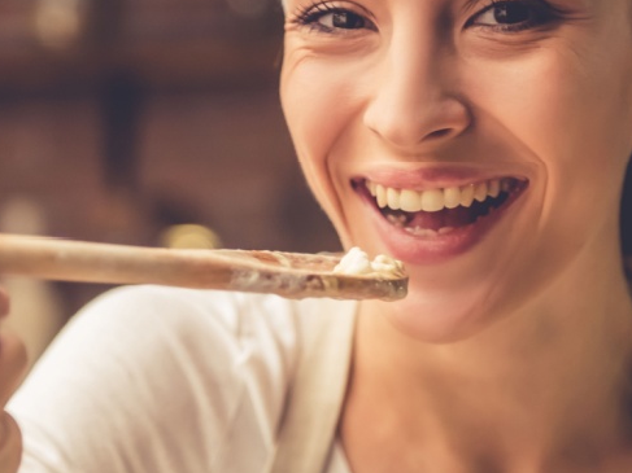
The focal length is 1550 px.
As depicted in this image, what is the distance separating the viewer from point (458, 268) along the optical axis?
126cm

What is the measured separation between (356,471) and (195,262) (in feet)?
1.74

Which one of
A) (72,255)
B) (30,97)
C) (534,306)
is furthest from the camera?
(30,97)

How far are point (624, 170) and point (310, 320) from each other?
0.32 metres

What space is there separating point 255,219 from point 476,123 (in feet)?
7.93

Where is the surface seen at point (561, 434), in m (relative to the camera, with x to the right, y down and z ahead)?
(0.23, 0.18, 1.47)

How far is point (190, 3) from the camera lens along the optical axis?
3563 millimetres

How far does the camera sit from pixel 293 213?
11.8 ft

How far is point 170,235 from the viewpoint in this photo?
3.31 meters

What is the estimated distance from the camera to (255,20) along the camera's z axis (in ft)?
11.6

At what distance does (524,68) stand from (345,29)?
0.49ft

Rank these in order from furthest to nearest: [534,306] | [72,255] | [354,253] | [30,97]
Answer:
[30,97] > [534,306] > [354,253] > [72,255]

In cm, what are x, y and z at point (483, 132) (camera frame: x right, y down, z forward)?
(13, -8, 124)

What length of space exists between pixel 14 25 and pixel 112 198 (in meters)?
0.44

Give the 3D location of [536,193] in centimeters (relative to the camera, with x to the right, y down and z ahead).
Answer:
(18, -3, 126)

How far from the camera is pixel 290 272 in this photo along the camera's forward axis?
106cm

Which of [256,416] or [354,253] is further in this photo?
[256,416]

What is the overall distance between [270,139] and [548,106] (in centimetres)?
242

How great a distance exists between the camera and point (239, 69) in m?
3.48

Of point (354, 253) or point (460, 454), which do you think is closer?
point (354, 253)

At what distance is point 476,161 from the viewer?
1233 millimetres

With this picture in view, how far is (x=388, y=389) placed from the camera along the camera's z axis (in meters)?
1.44

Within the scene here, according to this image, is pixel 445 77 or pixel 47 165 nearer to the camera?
pixel 445 77
